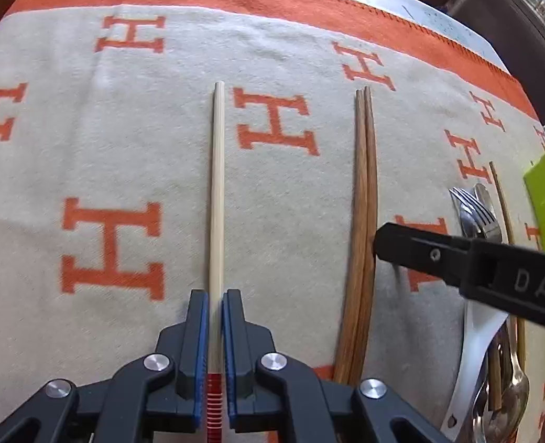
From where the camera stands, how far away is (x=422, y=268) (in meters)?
0.131

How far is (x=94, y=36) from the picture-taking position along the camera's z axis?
0.165 meters

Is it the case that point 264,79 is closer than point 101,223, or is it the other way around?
point 101,223

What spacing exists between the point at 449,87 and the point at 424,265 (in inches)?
9.06

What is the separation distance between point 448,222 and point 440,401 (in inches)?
4.46

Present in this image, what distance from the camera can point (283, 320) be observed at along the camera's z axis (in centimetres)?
13.9

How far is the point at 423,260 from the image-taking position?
0.130 m

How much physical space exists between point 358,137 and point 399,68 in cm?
11.2

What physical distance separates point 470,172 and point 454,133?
0.036m

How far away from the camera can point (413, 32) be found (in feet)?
0.950

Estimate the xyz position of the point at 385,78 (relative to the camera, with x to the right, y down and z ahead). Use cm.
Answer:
(9.5, -11.2, 23.1)

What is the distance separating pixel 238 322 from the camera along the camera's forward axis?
97 mm

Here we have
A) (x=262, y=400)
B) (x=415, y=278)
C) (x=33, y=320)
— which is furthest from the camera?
(x=415, y=278)

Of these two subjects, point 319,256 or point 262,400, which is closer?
point 262,400

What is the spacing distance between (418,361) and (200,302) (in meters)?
0.126

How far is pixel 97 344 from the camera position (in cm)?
11.1

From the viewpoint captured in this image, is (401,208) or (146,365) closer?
(146,365)

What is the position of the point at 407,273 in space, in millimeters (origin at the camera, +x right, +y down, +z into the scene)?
(77, 29, 169)

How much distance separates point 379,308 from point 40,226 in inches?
6.70

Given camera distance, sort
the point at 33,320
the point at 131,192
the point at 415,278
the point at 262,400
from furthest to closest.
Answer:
the point at 415,278
the point at 131,192
the point at 33,320
the point at 262,400

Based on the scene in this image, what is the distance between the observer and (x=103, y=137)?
0.143 m

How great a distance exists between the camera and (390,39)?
26.3 cm

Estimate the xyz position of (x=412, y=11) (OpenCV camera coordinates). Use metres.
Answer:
(0.199, -0.269, 0.332)
